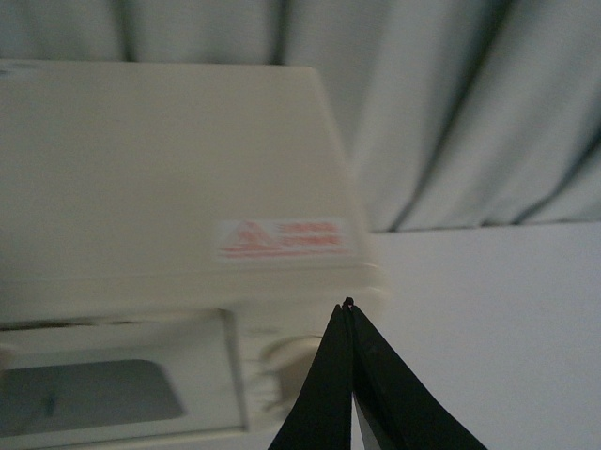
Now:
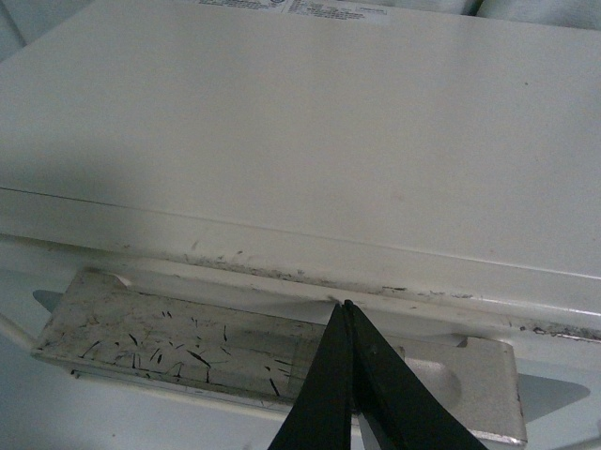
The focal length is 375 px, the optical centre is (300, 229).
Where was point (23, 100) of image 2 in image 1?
out of view
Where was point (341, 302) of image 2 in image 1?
on the gripper
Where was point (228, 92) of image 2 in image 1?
out of view
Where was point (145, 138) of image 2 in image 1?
out of view
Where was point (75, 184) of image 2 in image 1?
out of view
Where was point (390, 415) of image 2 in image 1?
on the gripper
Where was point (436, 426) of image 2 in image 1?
on the gripper
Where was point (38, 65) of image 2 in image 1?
out of view
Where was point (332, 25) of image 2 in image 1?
out of view
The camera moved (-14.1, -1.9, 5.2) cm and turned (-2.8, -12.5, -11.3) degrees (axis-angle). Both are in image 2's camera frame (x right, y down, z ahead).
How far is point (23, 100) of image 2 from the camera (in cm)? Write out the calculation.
In image 1: out of view, so can't triangulate
Depth by eye ≈ 14.4 cm
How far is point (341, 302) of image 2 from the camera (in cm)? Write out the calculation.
In image 1: it moves with the camera, so can't triangulate
Depth by eye ≈ 10.0 cm
